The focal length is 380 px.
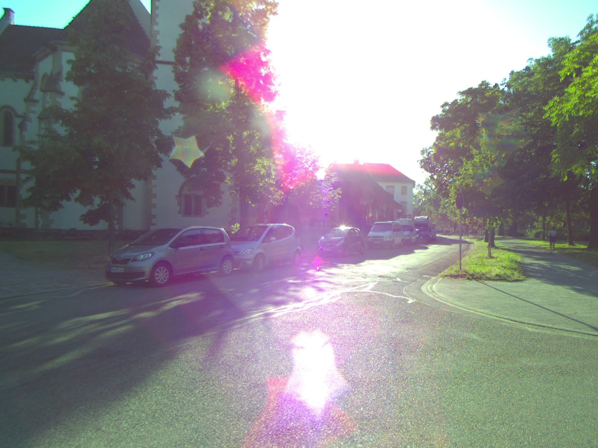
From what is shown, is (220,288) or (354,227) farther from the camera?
(354,227)

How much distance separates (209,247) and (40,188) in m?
6.42

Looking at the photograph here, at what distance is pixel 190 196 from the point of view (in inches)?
1100

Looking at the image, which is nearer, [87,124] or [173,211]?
[87,124]

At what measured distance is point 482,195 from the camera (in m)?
19.4

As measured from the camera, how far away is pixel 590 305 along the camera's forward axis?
7531mm

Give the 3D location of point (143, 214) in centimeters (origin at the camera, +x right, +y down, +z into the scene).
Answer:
(-1095, -66, 2785)

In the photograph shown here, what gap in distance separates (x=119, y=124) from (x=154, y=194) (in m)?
14.8

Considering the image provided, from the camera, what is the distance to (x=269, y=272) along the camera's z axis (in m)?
11.9

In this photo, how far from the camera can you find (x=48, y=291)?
9004 millimetres

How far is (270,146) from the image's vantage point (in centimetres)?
1913

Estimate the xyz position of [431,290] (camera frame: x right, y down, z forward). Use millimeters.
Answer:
(3485, 1673, 9853)

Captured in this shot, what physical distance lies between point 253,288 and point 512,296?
19.8ft

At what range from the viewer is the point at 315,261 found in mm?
15510

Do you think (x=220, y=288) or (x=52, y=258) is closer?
(x=220, y=288)

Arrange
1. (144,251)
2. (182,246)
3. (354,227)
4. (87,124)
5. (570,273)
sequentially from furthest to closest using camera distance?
(354,227)
(87,124)
(570,273)
(182,246)
(144,251)

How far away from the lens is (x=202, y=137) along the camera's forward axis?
18.9 m

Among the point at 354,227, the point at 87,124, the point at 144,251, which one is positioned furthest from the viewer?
the point at 354,227

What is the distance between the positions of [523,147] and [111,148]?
36.1 metres

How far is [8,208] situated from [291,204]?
74.7 feet

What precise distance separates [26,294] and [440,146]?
31.2 m

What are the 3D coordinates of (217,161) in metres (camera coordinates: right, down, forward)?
(-4.14, -3.05, 19.95)

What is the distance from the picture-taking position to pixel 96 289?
8.99 metres
